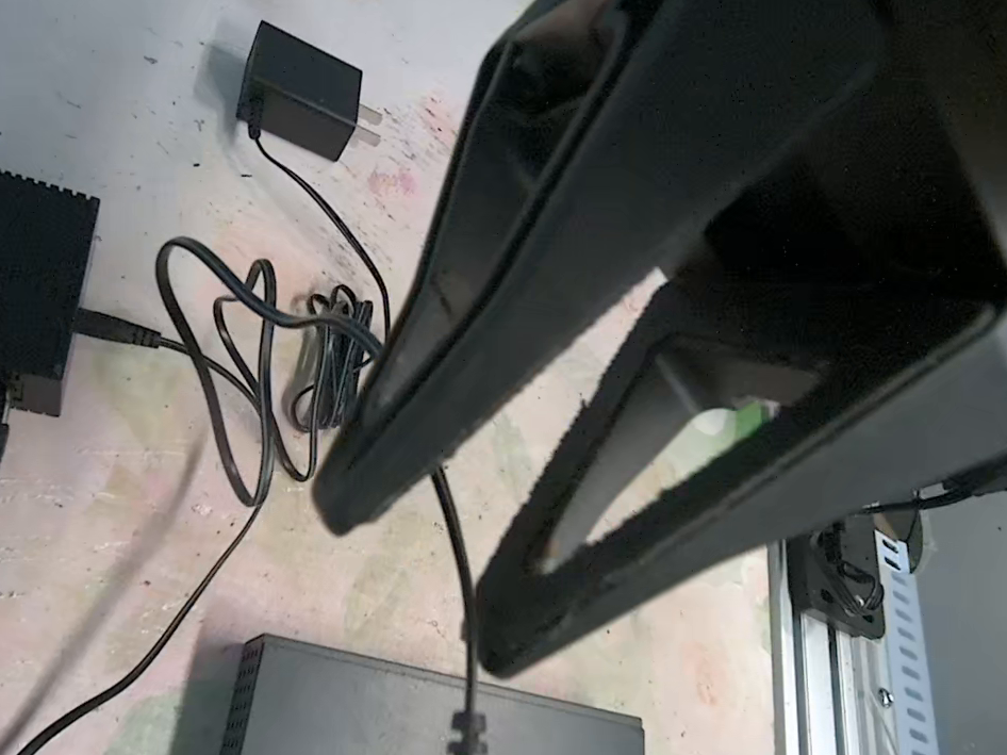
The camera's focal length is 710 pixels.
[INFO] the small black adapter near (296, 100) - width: 4.9 centimetres.
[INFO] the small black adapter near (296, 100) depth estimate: 31.1 centimetres.
